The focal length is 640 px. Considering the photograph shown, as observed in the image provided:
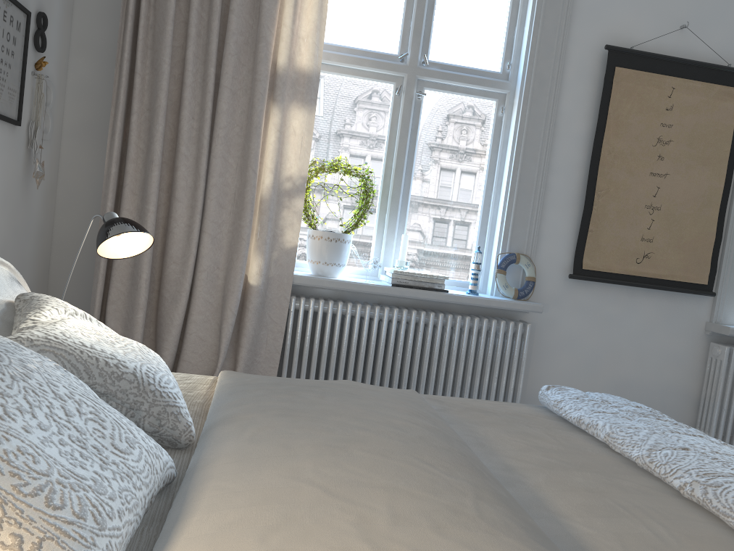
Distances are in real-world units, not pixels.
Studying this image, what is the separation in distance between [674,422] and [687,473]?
453 mm

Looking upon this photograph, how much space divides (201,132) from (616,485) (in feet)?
7.06

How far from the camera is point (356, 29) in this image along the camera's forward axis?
312 centimetres

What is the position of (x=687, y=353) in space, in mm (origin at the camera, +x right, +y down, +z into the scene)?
(1662, 404, 3328)

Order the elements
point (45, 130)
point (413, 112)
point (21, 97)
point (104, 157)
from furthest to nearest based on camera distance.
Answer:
point (413, 112) → point (104, 157) → point (45, 130) → point (21, 97)

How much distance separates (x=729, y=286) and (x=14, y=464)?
3476 millimetres

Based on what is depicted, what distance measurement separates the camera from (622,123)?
10.3ft

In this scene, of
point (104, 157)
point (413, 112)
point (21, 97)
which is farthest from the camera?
point (413, 112)

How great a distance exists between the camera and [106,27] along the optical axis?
113 inches

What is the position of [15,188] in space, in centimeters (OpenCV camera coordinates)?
(-134, -33, 245)

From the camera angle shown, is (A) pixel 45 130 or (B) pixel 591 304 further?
(B) pixel 591 304

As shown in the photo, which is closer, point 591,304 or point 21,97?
point 21,97

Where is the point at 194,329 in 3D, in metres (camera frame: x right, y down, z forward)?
(-0.73, 0.23, 2.72)

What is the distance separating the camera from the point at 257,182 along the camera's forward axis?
9.19 feet

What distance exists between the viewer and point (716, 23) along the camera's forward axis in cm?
321

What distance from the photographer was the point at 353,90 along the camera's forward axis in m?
3.14

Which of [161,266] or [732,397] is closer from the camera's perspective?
[161,266]

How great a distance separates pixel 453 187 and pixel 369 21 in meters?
0.90

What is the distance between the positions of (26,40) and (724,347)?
3.38m

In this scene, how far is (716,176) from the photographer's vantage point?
3230 mm

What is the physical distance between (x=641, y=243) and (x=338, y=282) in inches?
61.0

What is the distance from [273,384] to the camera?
1489mm

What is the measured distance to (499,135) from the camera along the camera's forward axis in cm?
322
